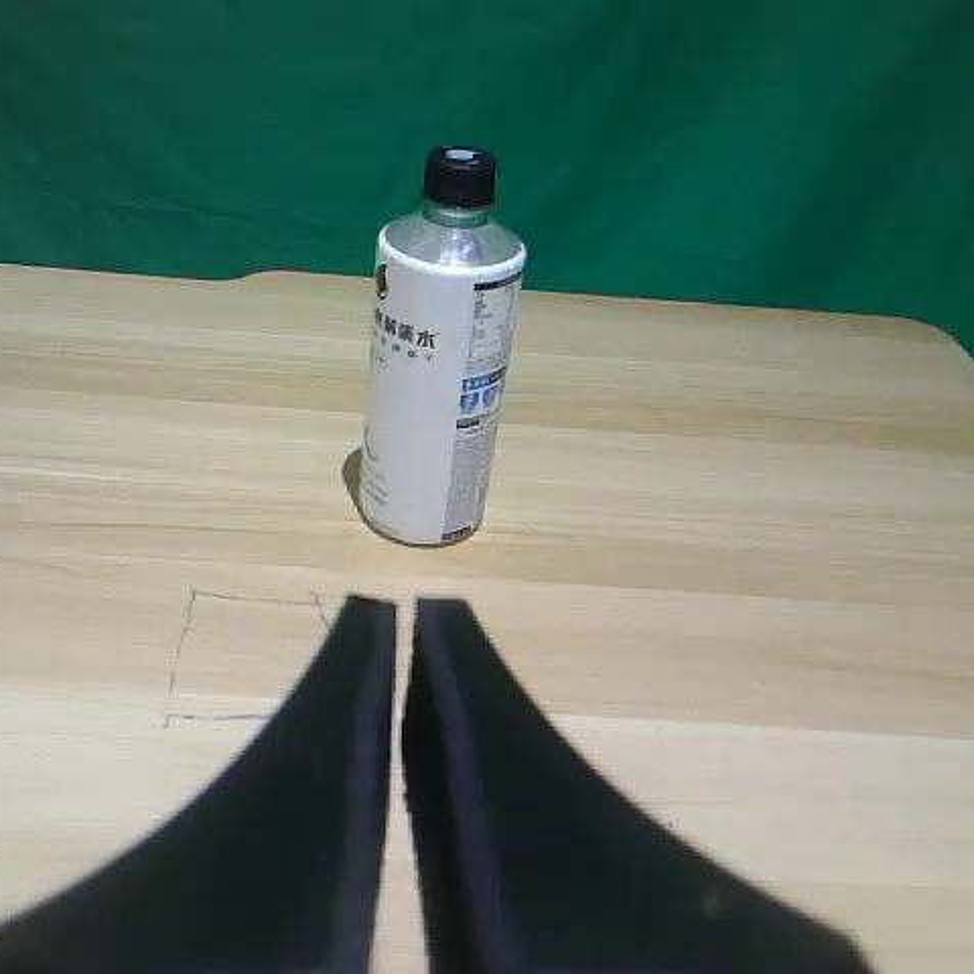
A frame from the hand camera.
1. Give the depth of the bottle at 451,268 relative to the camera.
It's about 41.2 cm away.
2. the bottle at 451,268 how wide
That'd be about 6.2 cm.
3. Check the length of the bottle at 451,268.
Roughly 19.2 cm at its longest.
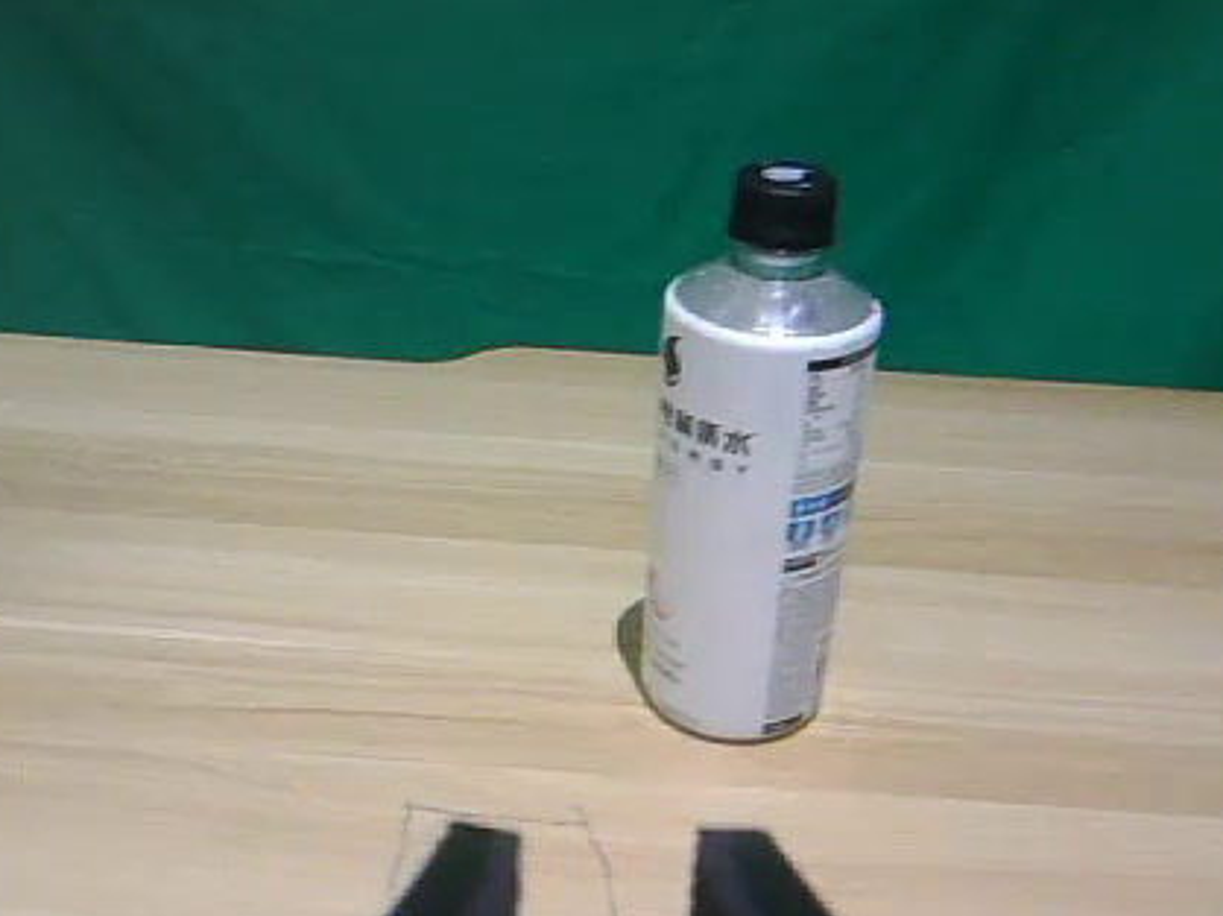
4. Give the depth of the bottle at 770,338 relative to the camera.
It's about 40.9 cm away.
